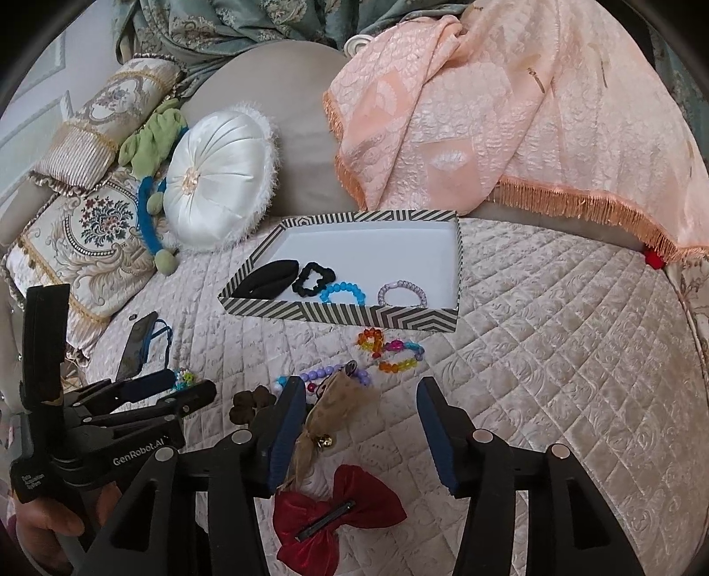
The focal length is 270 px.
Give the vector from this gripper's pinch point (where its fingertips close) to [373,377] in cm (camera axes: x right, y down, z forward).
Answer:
(1.5, 2.6, 13.8)

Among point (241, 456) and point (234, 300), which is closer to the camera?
point (241, 456)

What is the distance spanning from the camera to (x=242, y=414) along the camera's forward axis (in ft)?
0.70

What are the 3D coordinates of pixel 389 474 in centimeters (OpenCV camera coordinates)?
(2.6, 12.9, 19.3)

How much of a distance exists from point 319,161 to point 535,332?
54.2 cm

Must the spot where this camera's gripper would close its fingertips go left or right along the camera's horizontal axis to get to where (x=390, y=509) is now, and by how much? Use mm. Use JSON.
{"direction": "right", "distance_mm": 23}

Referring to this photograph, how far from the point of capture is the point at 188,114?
590 mm

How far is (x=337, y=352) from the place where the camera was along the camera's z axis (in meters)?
0.30

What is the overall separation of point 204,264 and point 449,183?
0.53 meters

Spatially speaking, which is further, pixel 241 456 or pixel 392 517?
pixel 392 517

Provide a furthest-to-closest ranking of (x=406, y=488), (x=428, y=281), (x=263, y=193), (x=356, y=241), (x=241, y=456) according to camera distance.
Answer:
(x=263, y=193), (x=356, y=241), (x=428, y=281), (x=406, y=488), (x=241, y=456)

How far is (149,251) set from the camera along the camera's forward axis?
575mm

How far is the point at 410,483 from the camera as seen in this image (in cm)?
18.4

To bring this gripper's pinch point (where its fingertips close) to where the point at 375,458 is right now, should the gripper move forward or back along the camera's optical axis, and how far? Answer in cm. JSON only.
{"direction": "forward", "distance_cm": 7.6}

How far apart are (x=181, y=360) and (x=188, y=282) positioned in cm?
23.4

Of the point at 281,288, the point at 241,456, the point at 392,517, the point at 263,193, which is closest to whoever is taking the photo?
the point at 241,456

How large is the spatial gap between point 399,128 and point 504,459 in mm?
500

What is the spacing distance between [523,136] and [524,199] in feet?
0.37

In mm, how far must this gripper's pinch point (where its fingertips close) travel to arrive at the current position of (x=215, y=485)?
85

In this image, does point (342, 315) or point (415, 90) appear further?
point (415, 90)

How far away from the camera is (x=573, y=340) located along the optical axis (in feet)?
0.78

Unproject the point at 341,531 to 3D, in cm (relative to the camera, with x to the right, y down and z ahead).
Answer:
(-1.2, 16.8, 16.3)

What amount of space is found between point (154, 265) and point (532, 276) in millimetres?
844

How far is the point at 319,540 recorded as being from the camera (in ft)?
0.49

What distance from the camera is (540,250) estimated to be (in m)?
0.35

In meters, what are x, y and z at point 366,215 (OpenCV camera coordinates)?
(0.017, -0.173, 0.456)

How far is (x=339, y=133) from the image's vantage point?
471 millimetres
